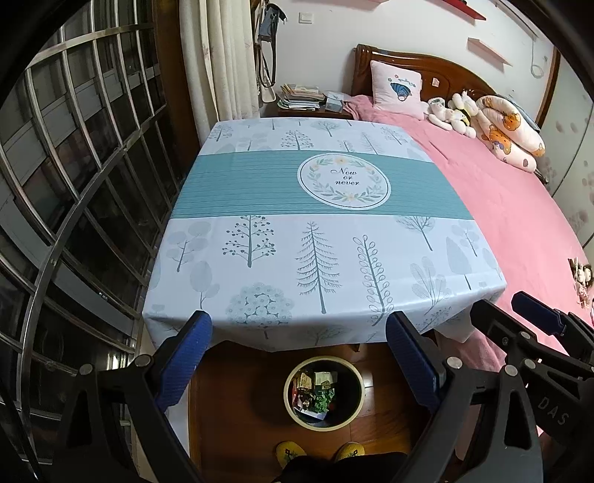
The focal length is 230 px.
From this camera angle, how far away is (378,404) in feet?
2.331

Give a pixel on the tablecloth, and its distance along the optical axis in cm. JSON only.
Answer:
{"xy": [323, 230], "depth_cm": 37.1}

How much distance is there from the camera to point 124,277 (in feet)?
1.719

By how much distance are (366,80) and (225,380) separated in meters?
1.836

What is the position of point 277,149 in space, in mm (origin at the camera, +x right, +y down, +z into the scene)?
(-48, -249, 523)

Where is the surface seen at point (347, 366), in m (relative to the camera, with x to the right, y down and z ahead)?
(0.150, 0.343, 0.609)

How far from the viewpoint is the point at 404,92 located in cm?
105.3

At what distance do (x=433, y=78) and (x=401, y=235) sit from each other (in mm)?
1627

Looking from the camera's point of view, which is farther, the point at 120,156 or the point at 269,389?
the point at 269,389

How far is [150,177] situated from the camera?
2.147 feet

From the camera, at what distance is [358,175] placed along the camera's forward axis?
46.8 centimetres

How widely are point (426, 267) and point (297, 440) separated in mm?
763

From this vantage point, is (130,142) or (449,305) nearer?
(449,305)

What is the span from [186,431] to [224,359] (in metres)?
0.346

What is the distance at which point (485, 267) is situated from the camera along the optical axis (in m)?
0.335

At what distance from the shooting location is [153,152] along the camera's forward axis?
651 mm

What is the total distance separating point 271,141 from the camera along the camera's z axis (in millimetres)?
548

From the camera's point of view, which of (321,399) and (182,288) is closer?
(182,288)
